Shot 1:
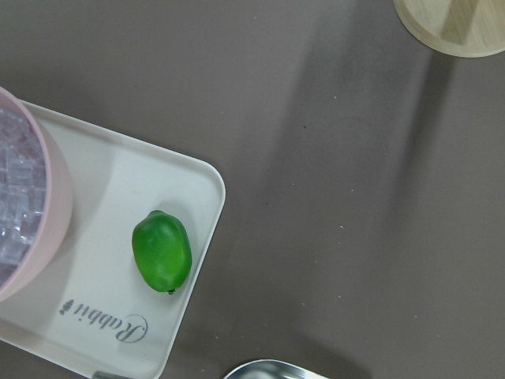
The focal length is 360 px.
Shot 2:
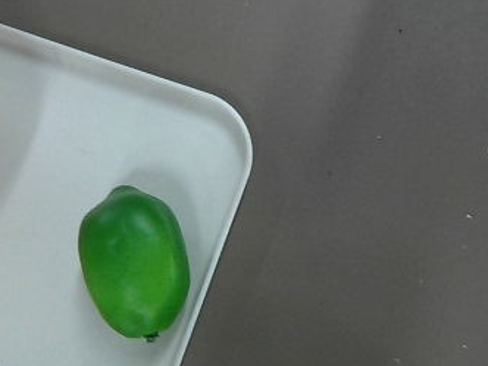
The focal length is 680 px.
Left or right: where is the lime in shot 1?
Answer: left
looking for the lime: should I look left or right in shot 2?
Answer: left
